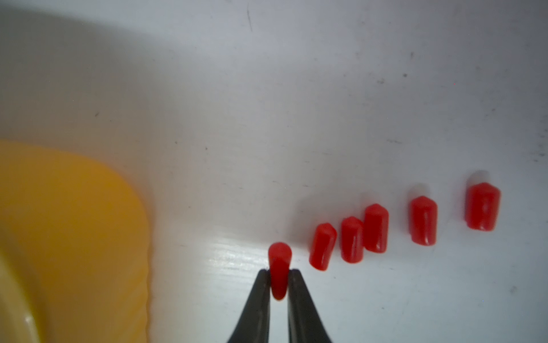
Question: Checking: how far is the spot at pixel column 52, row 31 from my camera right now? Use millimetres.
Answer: 94 mm

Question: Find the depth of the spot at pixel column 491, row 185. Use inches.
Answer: 4.2 in

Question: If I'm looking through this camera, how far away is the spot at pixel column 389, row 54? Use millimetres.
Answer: 97 mm

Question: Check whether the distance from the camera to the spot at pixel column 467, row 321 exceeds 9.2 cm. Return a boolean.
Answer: true

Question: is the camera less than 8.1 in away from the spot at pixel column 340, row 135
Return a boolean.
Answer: true

